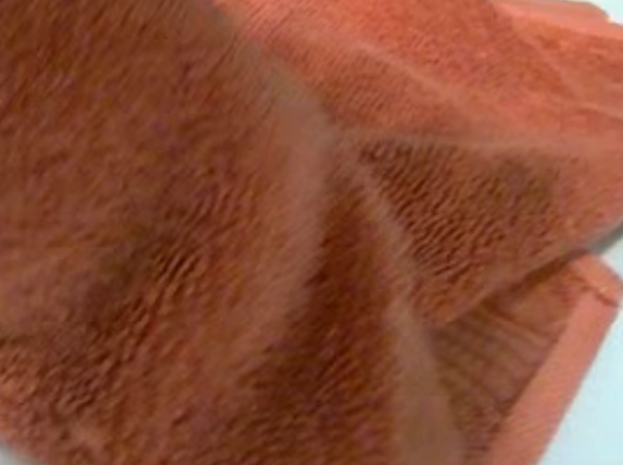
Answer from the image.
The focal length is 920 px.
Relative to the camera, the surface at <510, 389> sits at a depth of 7.6 inches.
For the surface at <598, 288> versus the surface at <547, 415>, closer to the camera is the surface at <547, 415>.
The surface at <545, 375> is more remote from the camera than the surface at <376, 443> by 2.5 inches.
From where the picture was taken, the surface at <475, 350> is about 7.7 inches away.
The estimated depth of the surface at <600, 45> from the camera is 12.3 inches.
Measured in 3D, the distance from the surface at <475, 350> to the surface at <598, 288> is 1.7 inches.
